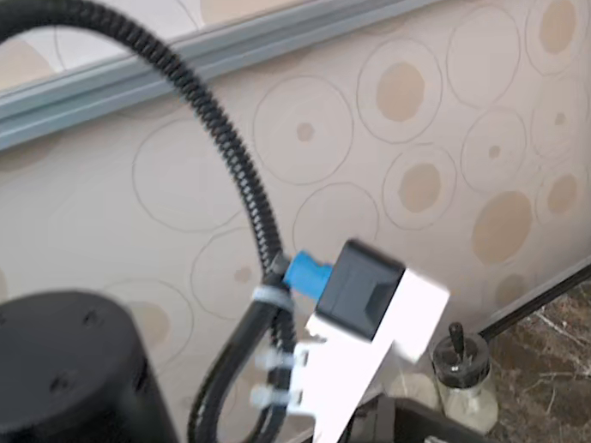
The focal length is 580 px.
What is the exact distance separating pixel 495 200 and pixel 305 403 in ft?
1.94

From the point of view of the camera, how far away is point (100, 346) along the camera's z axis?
20.7cm

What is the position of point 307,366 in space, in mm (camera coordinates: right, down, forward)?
(5, 54, 234)

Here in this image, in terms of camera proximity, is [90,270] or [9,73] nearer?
[9,73]

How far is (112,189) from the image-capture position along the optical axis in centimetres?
59.5

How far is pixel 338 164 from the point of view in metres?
0.66

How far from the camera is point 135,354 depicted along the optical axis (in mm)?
206

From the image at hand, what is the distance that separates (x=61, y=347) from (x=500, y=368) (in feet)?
2.00

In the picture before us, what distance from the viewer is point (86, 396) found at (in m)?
0.19

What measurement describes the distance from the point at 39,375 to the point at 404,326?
0.12m

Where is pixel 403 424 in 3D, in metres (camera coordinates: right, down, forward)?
(0.053, 0.096, 0.282)

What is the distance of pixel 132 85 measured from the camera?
1.783ft

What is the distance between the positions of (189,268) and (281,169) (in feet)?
0.43

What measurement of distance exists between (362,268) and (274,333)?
0.142ft

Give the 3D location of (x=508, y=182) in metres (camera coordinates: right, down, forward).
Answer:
(0.282, -0.053, 0.748)

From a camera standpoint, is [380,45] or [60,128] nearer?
[60,128]

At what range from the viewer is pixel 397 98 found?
0.65m

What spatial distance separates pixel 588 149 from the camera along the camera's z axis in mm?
776

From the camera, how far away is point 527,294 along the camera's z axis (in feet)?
2.78

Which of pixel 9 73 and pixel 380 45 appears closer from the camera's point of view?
pixel 9 73

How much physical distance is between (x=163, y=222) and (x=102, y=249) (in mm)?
56
